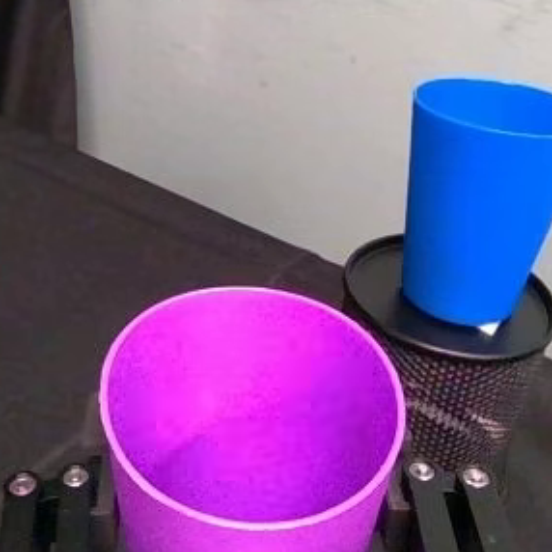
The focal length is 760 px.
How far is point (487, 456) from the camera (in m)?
0.300
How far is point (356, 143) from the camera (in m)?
0.776
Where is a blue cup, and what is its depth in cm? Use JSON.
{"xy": [498, 147], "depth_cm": 24.7}
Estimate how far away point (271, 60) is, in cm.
81.6
